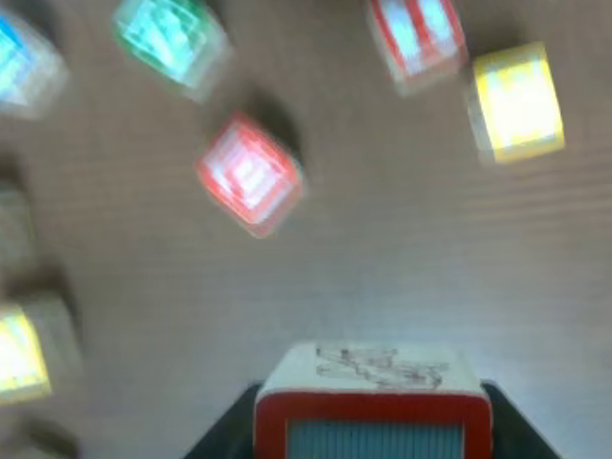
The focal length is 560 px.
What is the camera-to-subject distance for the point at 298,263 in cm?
26.2

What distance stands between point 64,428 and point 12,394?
2.9 centimetres

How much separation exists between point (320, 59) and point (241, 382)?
0.509 ft

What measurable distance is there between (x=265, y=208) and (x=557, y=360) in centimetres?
15.5

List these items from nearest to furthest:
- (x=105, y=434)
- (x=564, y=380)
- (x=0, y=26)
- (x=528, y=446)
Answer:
(x=528, y=446), (x=0, y=26), (x=564, y=380), (x=105, y=434)

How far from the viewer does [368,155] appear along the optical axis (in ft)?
0.832

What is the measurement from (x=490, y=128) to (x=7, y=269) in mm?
229

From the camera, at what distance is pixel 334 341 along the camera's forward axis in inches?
10.40

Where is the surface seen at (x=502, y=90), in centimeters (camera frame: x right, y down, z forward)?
(7.9, -5.6, 21.5)

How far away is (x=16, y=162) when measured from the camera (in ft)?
0.886

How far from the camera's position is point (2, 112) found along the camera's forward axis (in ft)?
0.881

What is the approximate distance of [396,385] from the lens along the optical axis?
0.075 metres

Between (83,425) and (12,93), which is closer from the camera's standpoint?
(12,93)

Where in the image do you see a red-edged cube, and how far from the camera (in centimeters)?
(372,458), 7.1 centimeters

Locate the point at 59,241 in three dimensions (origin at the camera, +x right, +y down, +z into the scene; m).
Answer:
(-0.114, 0.005, 0.272)

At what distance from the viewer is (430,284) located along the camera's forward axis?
257 millimetres

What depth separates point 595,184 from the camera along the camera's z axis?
0.245 metres
